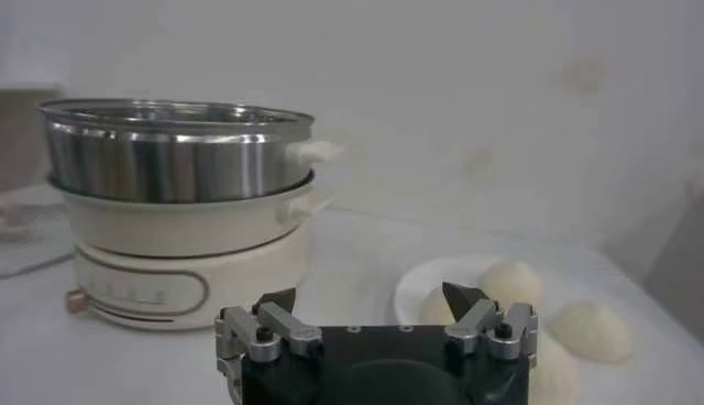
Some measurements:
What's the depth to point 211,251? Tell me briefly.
Maybe 14.1 in.
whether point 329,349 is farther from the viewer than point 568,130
no
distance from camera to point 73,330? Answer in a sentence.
It's about 14.7 in away.
